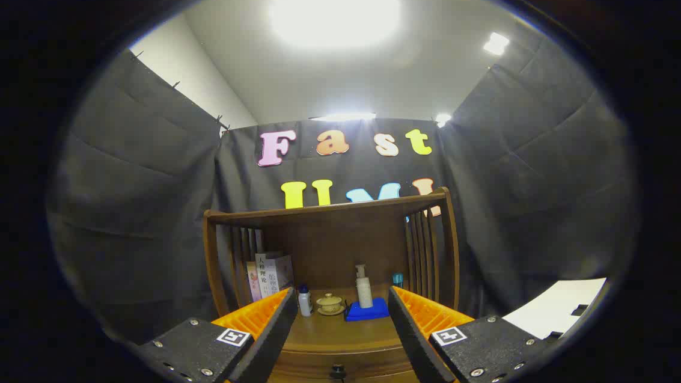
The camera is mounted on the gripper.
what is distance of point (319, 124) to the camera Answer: Estimated at 1.51 m.
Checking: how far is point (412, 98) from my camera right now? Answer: Around 2.63 m.
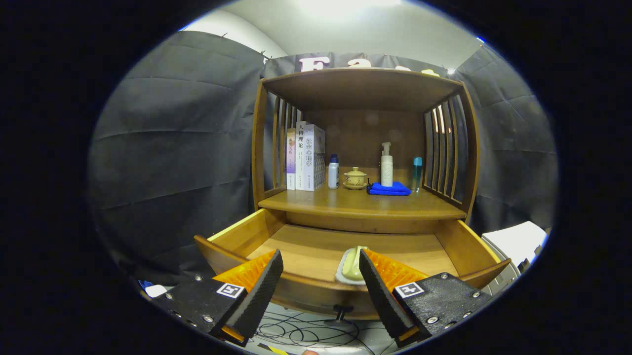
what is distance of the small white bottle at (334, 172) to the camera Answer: Estimated at 0.57 m.
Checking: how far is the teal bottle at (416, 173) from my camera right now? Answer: Around 0.52 m.
